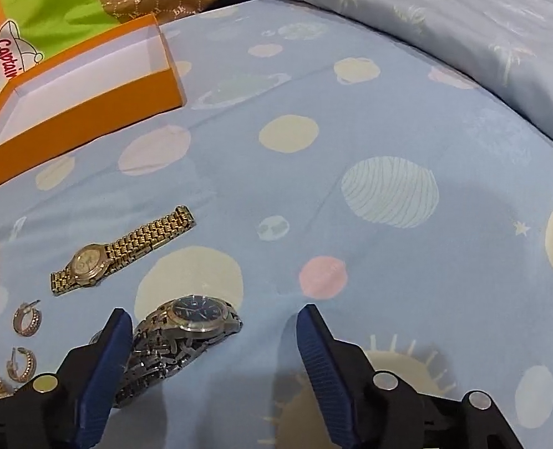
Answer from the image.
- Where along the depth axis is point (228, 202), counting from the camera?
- 6.5in
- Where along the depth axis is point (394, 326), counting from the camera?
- 4.7in
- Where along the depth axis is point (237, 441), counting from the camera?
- 3.9in
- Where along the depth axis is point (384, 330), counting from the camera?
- 4.7in
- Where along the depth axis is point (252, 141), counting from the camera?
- 7.6in
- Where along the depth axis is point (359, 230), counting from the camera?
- 5.8in
